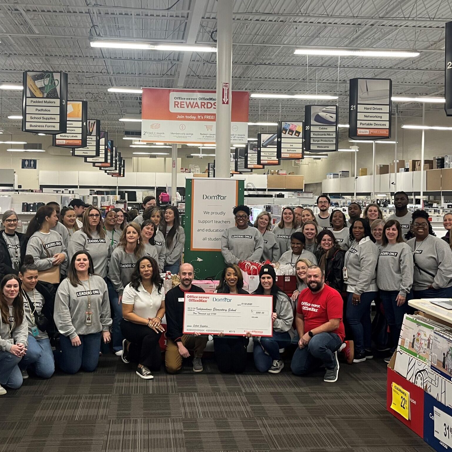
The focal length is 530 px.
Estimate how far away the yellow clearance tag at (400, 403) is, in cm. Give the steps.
Edge pixels: (391, 382), (409, 420)
Physical size ≈ 30.9 cm
Size in the image = √((409 − 391)² + (420 − 382)²) = 42 px
Depth = focal length × physical size / size in the image = 530 × 30.9 / 42 = 389.9 cm
